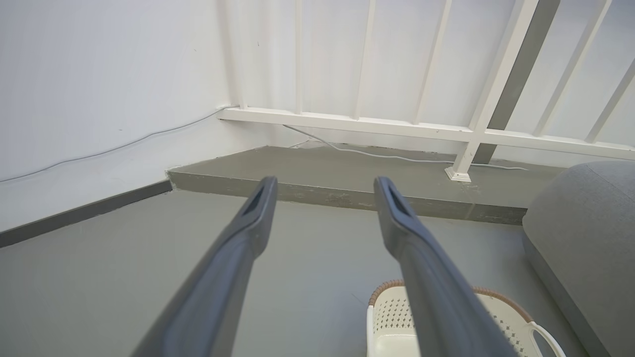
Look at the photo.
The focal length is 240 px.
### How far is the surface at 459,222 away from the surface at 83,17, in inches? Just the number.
46.2

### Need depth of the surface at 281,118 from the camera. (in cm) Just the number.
82.2

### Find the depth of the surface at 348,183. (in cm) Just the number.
82.1

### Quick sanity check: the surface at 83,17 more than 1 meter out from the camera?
No

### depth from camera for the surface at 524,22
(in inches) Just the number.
23.7

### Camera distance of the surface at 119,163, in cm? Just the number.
72.3

